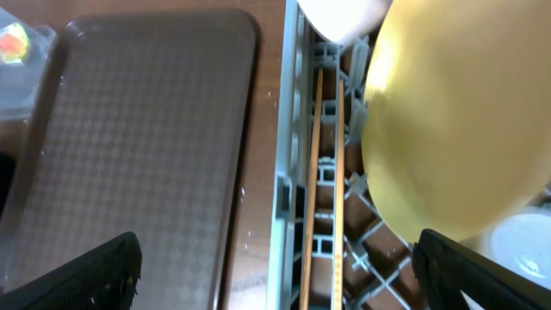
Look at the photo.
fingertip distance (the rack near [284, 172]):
105mm
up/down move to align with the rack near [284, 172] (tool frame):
23mm down
